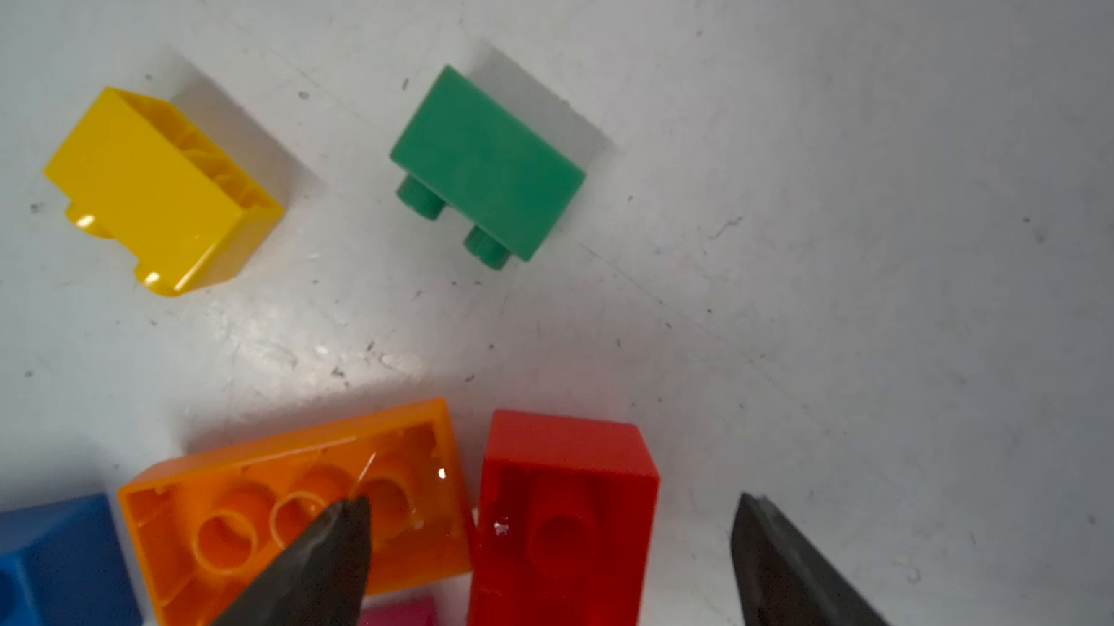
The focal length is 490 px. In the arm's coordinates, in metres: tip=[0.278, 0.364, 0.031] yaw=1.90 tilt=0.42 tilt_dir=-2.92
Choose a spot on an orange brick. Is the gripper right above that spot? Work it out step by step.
Orange brick: at (231, 521)
Where the gripper would land: (556, 526)
Error right in the image ~ -0.067 m
Error up in the image ~ -0.002 m
Image right, in the arm's axes = (cos(yaw), sin(yaw)) = (cos(1.90), sin(1.90)) = (-0.323, 0.946)
Image up, in the arm's axes = (-sin(yaw), cos(yaw)) = (-0.946, -0.323)
Move = error right * image right + error up * image up = -0.067 * (-0.323, 0.946) + (-0.002) * (-0.946, -0.323) = (0.024, -0.063) m
Target = tip + move = (0.278, 0.364) + (0.024, -0.063) = (0.302, 0.301) m
Length of the move = sqrt(0.024**2 + (-0.063)**2) = 0.067 m
Lined up (within 0.02 m)? 0.067 >= 0.02, so no
